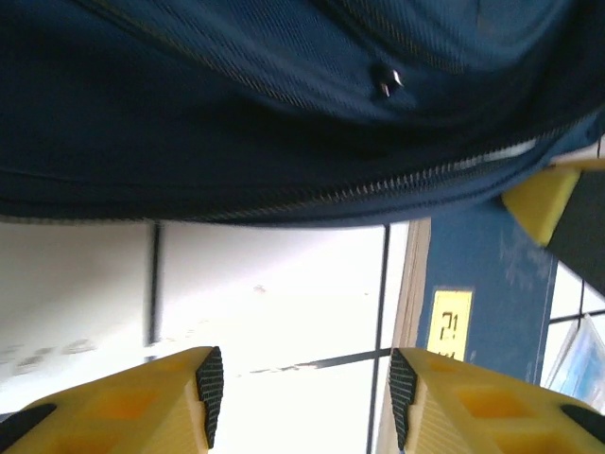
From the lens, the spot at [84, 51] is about 4 in away.
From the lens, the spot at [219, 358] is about 4 in away.
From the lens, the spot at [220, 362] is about 4 in away.
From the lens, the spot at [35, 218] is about 4 in away.
